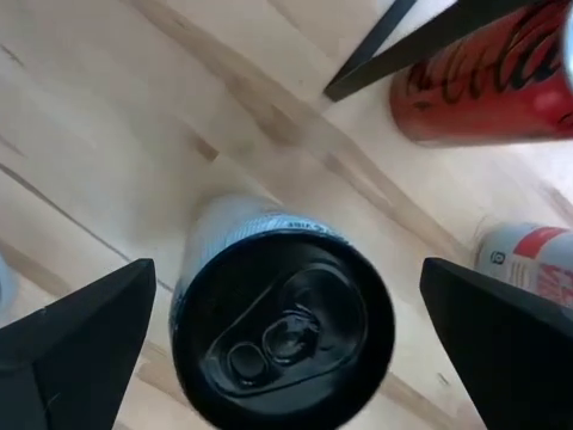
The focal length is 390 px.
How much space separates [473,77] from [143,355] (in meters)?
0.24

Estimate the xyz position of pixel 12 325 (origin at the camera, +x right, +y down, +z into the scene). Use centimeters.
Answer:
(-4.8, 1.9, 6.4)

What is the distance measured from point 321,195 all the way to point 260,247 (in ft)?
0.54

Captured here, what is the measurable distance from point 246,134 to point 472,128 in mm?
123

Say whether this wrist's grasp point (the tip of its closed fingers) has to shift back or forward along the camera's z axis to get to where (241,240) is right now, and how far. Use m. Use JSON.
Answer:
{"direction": "back", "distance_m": 0.020}

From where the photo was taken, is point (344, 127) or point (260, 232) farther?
point (344, 127)

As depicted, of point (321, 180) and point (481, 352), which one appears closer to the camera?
point (481, 352)

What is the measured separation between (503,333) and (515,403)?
1.3cm

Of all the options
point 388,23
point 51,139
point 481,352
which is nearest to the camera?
point 481,352

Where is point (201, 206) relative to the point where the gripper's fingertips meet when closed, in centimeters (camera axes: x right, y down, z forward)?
(-5.6, -2.3, 12.7)

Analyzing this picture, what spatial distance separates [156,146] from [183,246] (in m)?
0.06

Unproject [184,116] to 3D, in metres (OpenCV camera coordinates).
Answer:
(-0.061, -0.059, 0.228)

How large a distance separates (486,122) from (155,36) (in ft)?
0.60

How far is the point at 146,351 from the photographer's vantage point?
23.9 cm

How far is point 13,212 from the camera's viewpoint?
214 mm

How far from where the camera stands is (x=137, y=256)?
232mm

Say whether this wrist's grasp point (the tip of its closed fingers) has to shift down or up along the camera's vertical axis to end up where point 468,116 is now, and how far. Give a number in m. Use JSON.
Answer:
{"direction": "up", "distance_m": 0.064}

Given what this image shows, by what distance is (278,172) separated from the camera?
24.4 centimetres

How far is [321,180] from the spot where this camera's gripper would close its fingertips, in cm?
14.7

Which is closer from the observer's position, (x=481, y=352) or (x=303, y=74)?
(x=481, y=352)

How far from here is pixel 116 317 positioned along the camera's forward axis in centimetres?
8.0

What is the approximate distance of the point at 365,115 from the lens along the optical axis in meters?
0.25

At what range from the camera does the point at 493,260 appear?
262 millimetres

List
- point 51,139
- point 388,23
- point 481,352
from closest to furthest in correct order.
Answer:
point 481,352 → point 51,139 → point 388,23

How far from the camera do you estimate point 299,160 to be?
246 millimetres

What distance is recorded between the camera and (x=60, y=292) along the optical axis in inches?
8.84

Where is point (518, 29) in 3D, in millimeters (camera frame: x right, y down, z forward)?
(88, -71, 152)
